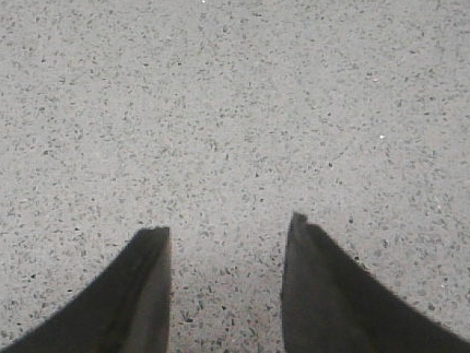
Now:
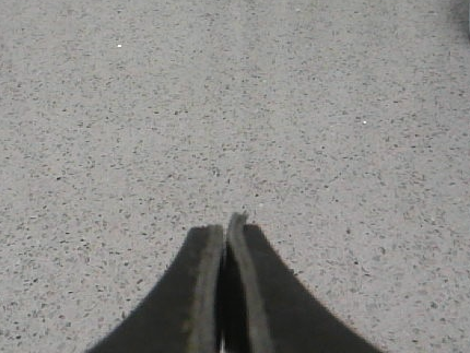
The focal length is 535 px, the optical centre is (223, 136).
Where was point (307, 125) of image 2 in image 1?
[313, 83]
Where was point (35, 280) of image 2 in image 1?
[33, 276]
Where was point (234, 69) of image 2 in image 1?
[232, 3]
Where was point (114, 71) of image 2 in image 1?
[95, 4]
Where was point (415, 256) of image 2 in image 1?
[418, 250]
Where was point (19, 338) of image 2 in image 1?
hidden
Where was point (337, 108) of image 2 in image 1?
[346, 61]
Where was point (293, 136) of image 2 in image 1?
[297, 98]
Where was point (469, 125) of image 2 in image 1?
out of view
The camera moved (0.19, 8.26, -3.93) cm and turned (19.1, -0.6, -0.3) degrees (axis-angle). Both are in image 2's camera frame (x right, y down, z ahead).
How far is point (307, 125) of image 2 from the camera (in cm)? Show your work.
In image 1: (313, 83)
Lens distortion: small
Without the rotation = (313, 83) rotated by (-19.1, 0.6, 0.3) degrees = (321, 264)
Shift in y = 264 - 125 = 139 px
Pixels from centre = 264 - 136 = 128 px
Depth = (focal length · move down - pixels from centre · move ahead) / shift = (535 · 8.26 - 128 · (-3.93)) / 139 = (4419.1 - (-503.04)) / 139 = 4922.14 / 139 = 35.4 cm
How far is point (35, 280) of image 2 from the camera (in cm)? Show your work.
In image 1: (33, 276)
Lens distortion: small
Without the rotation = (33, 276) rotated by (-19.1, 0.6, 0.3) degrees = (8, 491)
Shift in y = 491 - 280 = 211 px
Pixels from centre = 491 - 136 = 355 px
Depth = (focal length · move down - pixels from centre · move ahead) / shift = (535 · 8.26 - 355 · (-3.93)) / 211 = (4419.1 - (-1395.15)) / 211 = 5814.25 / 211 = 27.6 cm
